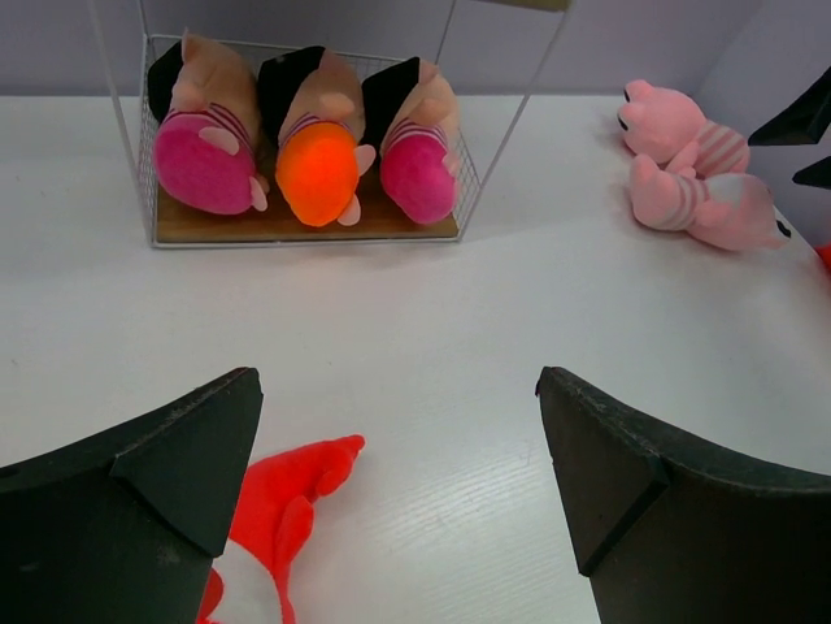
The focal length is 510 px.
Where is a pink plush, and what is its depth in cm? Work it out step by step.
Position in the image: (417, 181)
Edge pixels: (404, 137), (433, 222)
Size in the image = √((433 − 404)² + (222 − 137)²) = 90 px
Real size ≈ 7.9 cm
Distance = focal length × real size / size in the image = 510 × 7.9 / 90 = 44.8 cm
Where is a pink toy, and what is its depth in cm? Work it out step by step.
Position in the image: (725, 211)
Edge pixels: (630, 191), (777, 219)
Size in the image = √((777 − 630)² + (219 − 191)²) = 150 px
Real size ≈ 17.0 cm
Distance = focal length × real size / size in the image = 510 × 17.0 / 150 = 57.8 cm
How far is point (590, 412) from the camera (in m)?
0.105
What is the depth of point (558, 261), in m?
0.566
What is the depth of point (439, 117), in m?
0.466
